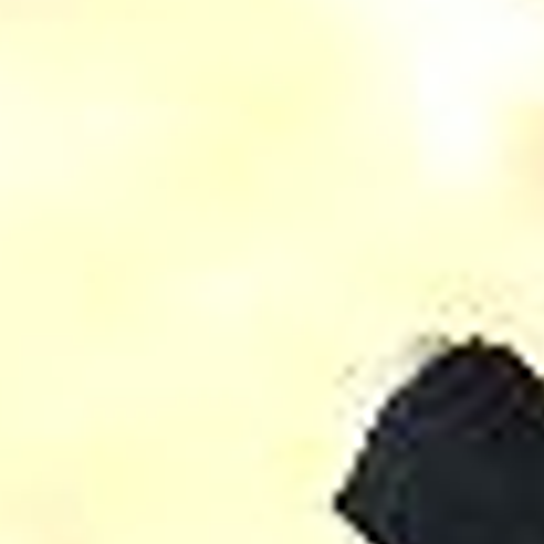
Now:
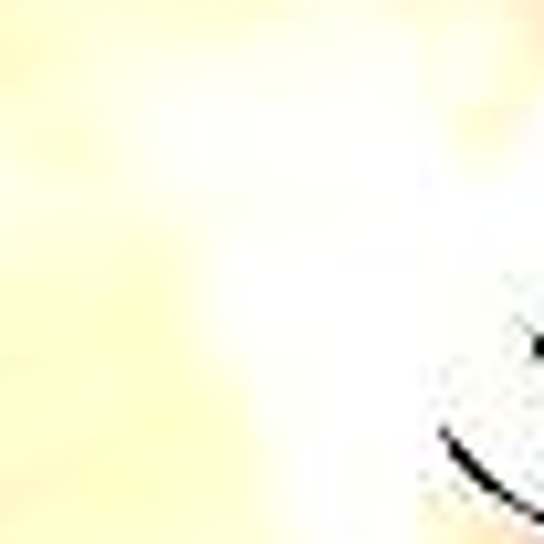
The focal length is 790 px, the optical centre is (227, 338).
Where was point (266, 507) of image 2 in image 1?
[434, 162]
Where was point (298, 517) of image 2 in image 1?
[474, 164]
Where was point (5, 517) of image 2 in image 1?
[127, 283]
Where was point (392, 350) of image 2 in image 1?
out of view
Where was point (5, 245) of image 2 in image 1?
out of view
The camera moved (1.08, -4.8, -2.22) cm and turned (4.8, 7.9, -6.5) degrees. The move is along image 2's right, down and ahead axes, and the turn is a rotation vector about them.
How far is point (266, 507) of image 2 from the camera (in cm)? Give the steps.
In image 1: (434, 162)
Lens distortion: too large to triangulate
Estimated depth ≈ 15.3 cm
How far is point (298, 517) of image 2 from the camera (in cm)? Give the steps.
In image 1: (474, 164)
Lens distortion: too large to triangulate
Estimated depth ≈ 14.9 cm
